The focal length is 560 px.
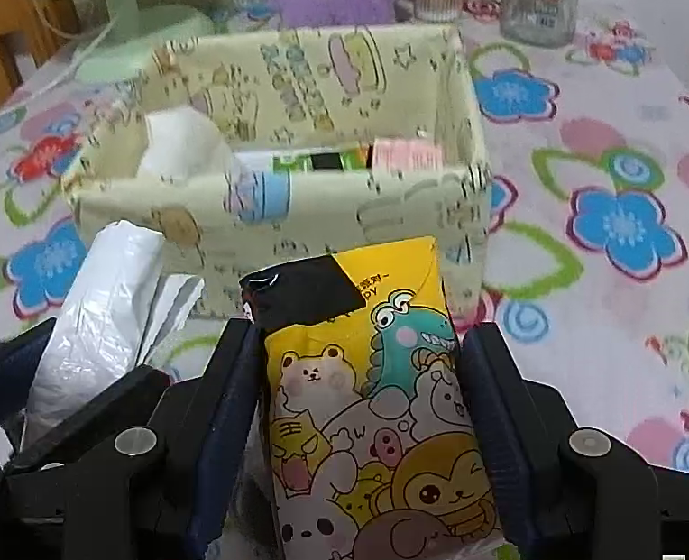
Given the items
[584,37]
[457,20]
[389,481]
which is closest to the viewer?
[389,481]

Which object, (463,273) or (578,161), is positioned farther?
(578,161)

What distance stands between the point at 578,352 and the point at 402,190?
5.08 inches

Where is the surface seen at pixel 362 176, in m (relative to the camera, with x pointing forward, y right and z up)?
(0.217, 0.007, 0.041)

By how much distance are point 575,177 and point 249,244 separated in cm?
23.4

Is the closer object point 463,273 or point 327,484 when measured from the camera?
point 327,484

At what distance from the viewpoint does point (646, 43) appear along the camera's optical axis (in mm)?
488

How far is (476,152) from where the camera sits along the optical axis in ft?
0.726

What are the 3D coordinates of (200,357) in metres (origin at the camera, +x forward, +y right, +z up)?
(0.284, -0.075, -0.042)

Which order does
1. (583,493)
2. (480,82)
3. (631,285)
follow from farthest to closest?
(480,82) → (631,285) → (583,493)

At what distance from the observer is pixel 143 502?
0.073m

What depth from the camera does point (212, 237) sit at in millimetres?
241

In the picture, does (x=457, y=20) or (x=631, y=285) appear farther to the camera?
(x=457, y=20)

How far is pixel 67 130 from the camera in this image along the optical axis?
45.7 cm

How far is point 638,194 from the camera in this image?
0.335m

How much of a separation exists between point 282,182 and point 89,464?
161mm

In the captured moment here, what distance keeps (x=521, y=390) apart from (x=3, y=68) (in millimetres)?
858

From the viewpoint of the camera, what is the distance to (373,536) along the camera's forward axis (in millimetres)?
98

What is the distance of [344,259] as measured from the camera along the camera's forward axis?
0.126 m

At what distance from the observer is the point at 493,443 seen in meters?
0.090

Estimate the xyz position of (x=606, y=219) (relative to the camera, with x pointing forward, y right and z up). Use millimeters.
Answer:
(323, 166, 34)

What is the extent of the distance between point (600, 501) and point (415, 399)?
0.146 feet

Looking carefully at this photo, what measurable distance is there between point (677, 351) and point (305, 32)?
0.939ft
